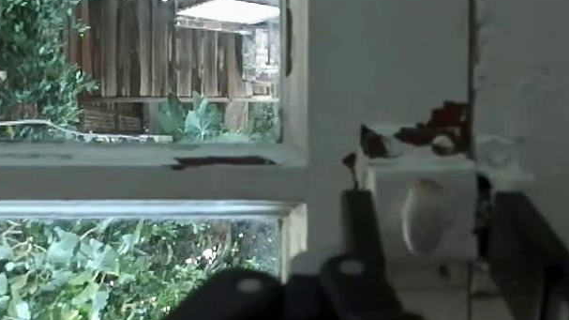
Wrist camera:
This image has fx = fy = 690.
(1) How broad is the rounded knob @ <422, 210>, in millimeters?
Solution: 14 millimeters
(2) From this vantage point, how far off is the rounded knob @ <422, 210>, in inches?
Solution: 6.9 inches.
